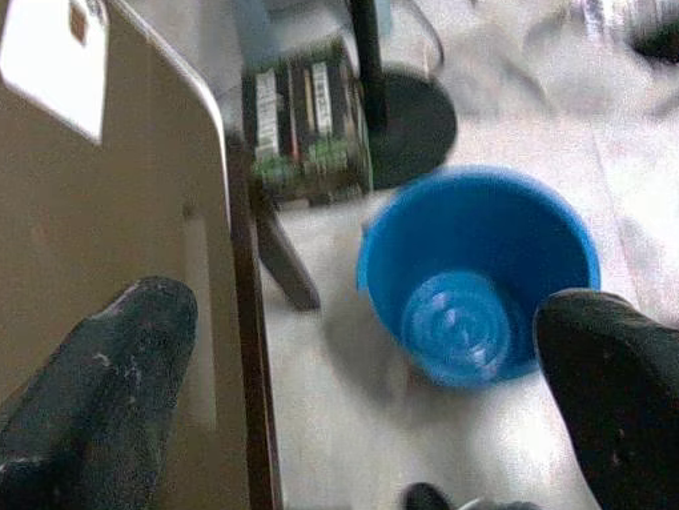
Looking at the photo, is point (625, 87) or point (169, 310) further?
point (625, 87)

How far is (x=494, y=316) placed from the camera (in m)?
0.831

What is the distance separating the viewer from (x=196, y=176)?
0.340 metres

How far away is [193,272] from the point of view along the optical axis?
30.3 centimetres

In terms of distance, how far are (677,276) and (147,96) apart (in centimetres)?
81.7

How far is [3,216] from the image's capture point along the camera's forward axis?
20.4 cm

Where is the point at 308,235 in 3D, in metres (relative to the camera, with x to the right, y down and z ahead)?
(-0.056, -0.034, 0.953)

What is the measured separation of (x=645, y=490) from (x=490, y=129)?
3.211ft

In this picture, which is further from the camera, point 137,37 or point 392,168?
point 392,168

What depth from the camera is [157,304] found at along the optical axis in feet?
0.279

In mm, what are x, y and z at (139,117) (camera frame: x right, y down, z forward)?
(-112, -76, 300)

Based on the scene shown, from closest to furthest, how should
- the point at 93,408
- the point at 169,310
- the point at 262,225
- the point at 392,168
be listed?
the point at 93,408 < the point at 169,310 < the point at 262,225 < the point at 392,168

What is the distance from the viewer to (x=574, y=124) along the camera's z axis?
967 mm

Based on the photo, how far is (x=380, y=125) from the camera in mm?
987

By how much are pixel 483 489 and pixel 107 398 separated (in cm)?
77.2

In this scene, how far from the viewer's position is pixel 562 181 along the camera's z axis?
922mm

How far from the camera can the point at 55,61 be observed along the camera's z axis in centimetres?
25.2

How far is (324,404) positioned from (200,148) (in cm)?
55.4

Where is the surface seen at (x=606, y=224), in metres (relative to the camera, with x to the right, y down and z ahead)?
(0.430, -0.048, 0.878)

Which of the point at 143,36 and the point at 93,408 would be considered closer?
the point at 93,408

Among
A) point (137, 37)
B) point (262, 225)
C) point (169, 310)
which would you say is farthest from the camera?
point (262, 225)

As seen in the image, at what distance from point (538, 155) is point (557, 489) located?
545mm

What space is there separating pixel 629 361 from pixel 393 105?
0.991 m
